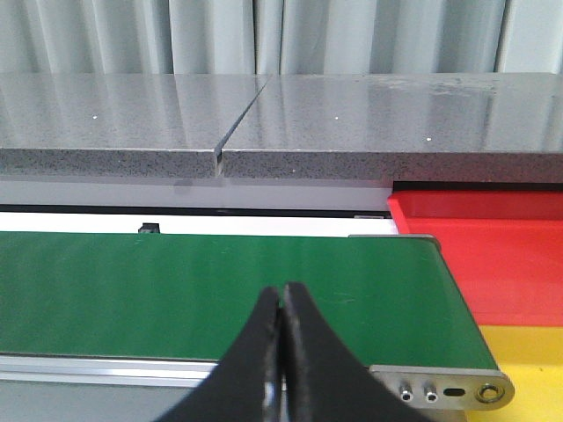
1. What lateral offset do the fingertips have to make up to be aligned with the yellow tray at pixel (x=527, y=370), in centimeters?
Approximately 18.8 cm right.
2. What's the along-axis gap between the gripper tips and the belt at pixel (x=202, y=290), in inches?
Roughly 7.1 in ahead of the tips.
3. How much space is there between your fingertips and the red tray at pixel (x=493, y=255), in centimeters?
Looks like 44.1 cm.
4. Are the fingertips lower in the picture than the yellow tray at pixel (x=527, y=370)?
No.
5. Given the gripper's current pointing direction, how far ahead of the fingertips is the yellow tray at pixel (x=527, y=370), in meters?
0.174 m or so.
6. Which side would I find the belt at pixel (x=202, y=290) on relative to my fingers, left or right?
I'd say left.
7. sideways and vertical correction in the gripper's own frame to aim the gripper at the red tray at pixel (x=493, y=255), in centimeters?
The gripper should go 23.4 cm right and 15.7 cm down.
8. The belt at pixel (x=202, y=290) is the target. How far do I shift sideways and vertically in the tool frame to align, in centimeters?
To line the gripper up with the belt at pixel (x=202, y=290) in its own frame, it should move 6.1 cm left and 10.5 cm down.
